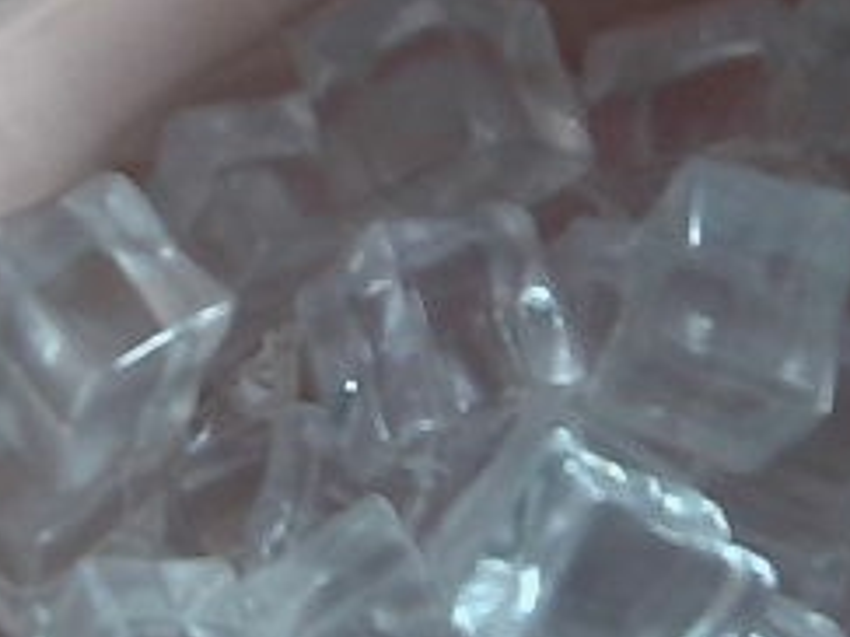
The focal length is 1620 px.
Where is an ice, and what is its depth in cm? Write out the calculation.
Location: (715, 369)
Edges: (690, 467), (767, 176)
Apparent span = sqrt((767 - 690)^2 + (467 - 176)^2) = 301 px
Physical span: about 3.1 cm
Depth = focal length * physical span / apparent span = 1620 * 3.1 / 301 = 16.7 cm
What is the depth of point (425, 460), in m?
0.175
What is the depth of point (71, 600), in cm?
17.7
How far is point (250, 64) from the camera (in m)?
0.172
